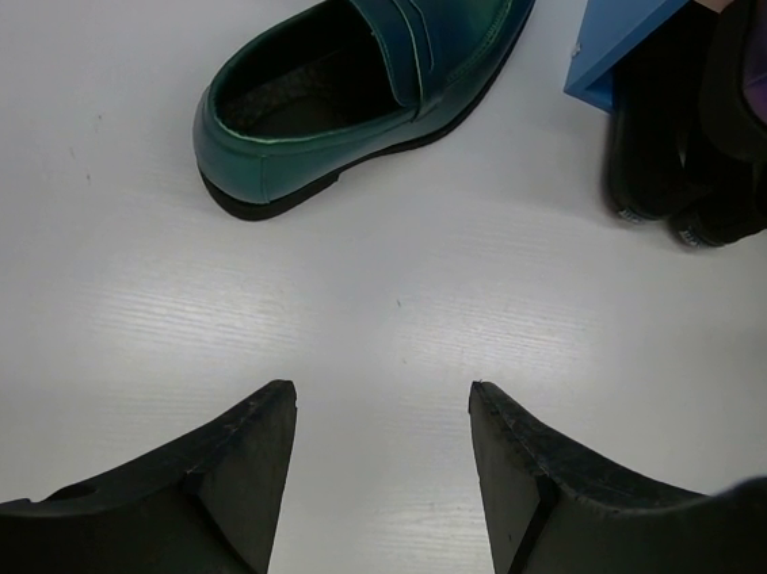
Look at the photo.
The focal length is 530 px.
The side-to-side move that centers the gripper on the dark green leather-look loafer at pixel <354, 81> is 2.6 cm left.
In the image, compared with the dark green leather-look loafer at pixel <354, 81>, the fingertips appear lower.
